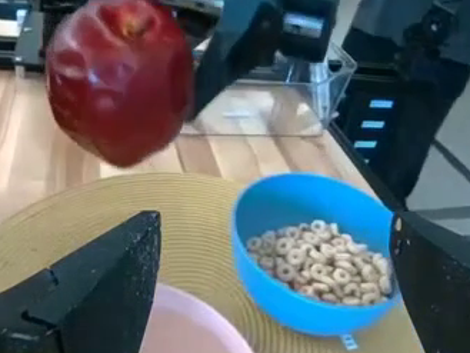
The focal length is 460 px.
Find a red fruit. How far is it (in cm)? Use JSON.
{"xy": [117, 50], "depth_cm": 20.2}
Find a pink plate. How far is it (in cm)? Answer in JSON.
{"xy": [195, 343], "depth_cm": 33.3}
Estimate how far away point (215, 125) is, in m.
0.617
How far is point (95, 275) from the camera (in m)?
0.072
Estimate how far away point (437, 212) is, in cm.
220.0
